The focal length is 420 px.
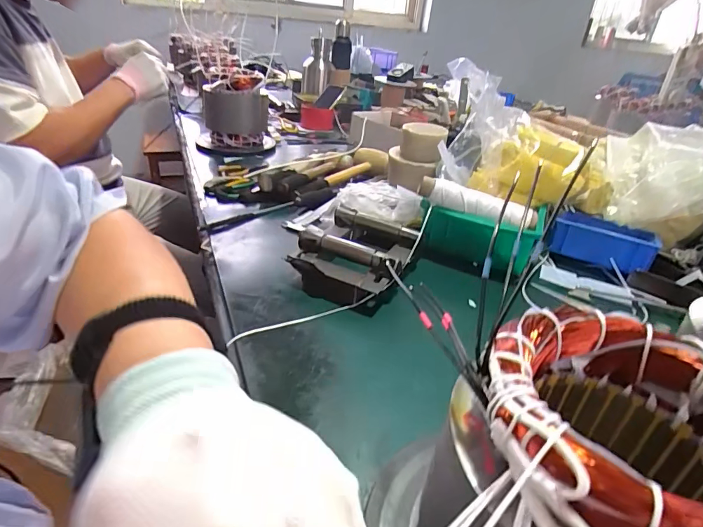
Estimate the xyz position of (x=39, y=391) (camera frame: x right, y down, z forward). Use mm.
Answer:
(-553, 226, 732)

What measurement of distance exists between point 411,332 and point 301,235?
0.674ft

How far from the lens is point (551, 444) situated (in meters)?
0.154

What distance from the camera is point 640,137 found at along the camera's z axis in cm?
72.5

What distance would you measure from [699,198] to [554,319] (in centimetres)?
57.8

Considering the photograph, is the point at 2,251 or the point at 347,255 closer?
the point at 2,251

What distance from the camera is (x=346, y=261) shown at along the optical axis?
1.819 feet

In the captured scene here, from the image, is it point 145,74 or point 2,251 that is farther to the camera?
point 145,74

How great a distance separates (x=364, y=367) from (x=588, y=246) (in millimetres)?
435

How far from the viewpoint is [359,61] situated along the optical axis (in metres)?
1.688

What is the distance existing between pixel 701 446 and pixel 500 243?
423 mm

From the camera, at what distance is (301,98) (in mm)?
1404

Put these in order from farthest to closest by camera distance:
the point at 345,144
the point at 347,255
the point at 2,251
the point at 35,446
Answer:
the point at 345,144 → the point at 35,446 → the point at 347,255 → the point at 2,251

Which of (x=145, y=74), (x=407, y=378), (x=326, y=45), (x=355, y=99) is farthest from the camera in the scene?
(x=355, y=99)

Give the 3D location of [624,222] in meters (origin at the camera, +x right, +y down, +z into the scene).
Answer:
(0.437, -0.066, 0.691)

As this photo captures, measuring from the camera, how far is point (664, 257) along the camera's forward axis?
0.667 meters

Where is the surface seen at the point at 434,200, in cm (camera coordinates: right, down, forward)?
(12.2, -9.3, 63.0)

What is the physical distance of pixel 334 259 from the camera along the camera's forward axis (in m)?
0.557

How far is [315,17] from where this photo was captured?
234.8cm

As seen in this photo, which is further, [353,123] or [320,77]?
[320,77]

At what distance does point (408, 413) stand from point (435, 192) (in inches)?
13.62

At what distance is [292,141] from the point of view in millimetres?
1154

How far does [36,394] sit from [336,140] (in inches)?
36.38
